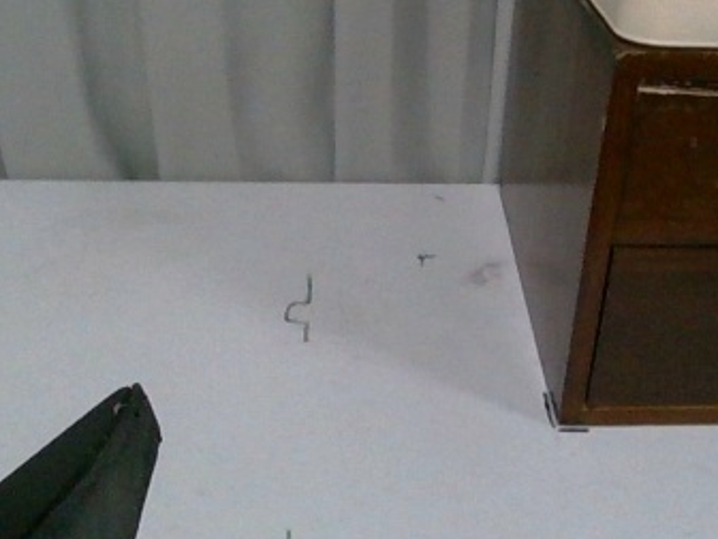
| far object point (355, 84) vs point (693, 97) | point (355, 84) |
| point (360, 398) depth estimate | 49.4 centimetres |
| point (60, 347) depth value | 54.0 centimetres |
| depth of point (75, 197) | 69.0 centimetres |
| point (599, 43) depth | 36.9 centimetres |
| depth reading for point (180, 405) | 49.4 centimetres |
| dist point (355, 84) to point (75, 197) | 24.2 centimetres |
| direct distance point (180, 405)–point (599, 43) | 30.0 centimetres |
